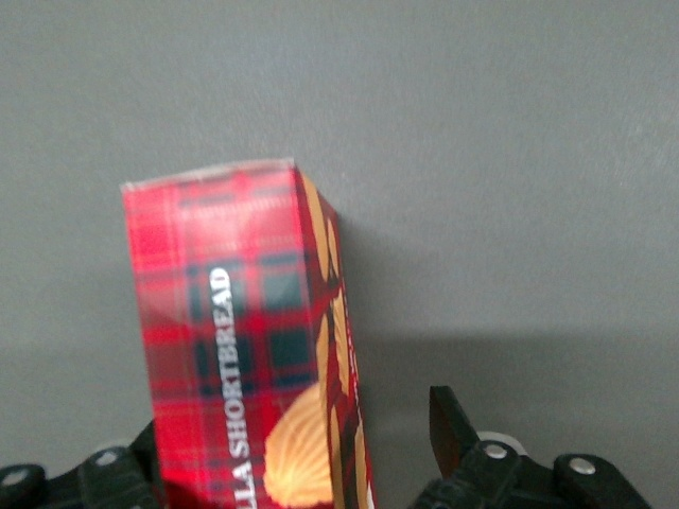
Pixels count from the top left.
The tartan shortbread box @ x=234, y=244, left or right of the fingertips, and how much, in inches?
0.4 inches to the left

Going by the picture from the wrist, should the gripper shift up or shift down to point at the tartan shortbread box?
Up

